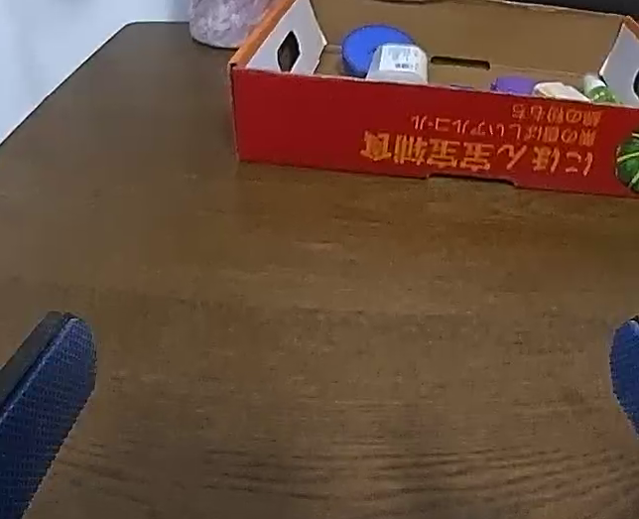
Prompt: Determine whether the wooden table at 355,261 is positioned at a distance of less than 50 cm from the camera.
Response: yes

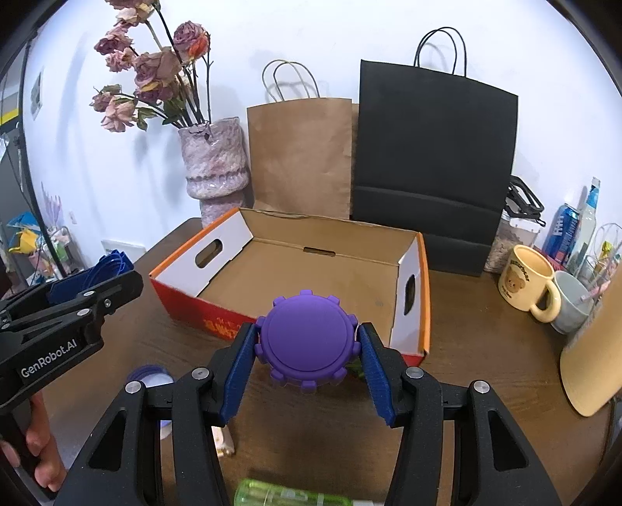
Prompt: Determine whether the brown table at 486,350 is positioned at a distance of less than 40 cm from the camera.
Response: yes

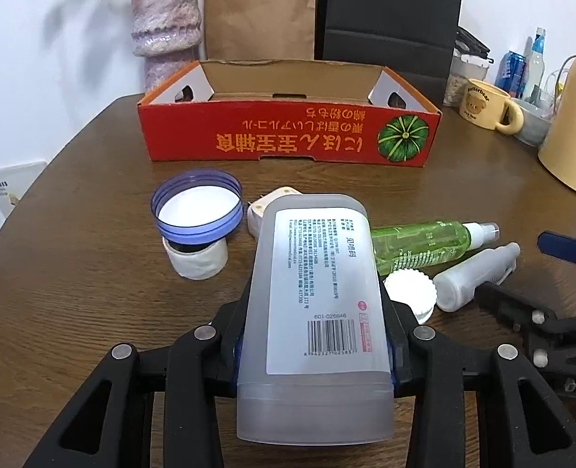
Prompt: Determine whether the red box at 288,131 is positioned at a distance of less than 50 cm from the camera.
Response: yes

